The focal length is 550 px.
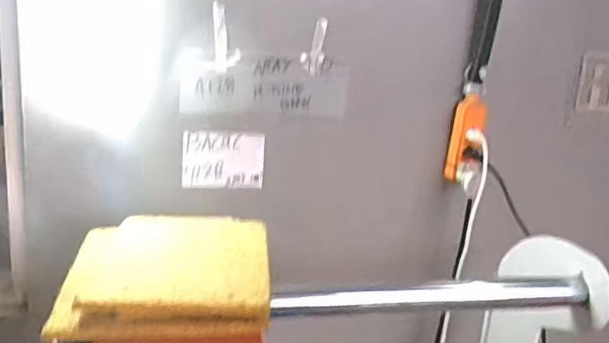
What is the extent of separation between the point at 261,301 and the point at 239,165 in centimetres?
55.0

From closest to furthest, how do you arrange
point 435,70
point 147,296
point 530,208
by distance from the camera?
point 147,296
point 435,70
point 530,208

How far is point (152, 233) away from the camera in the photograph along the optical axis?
26.89 inches

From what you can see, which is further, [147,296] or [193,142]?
[193,142]

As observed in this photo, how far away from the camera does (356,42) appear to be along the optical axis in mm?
1083

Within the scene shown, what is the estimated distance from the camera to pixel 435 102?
1.13 meters

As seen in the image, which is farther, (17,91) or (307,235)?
(307,235)

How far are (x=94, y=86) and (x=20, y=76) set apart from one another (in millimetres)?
116

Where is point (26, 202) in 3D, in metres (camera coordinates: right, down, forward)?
(-0.499, 0.056, 0.991)

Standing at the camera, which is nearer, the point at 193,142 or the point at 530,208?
the point at 193,142

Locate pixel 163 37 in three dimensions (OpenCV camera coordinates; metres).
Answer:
(-0.248, -0.236, 0.974)

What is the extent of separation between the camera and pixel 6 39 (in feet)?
3.02

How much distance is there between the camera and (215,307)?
0.52 m

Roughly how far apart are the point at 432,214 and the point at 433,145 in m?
0.14

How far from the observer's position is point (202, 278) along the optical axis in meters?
0.57

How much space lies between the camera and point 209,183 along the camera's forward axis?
1049 millimetres

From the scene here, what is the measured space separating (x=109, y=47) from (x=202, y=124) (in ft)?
0.68

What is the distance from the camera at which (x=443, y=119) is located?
3.728 ft

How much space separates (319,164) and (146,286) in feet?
2.16

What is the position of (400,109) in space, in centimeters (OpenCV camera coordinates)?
(19.5, -12.5, 112.7)

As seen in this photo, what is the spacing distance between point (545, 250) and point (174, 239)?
654 mm

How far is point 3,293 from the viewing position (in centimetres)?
100.2

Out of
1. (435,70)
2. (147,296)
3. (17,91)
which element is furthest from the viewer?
(435,70)
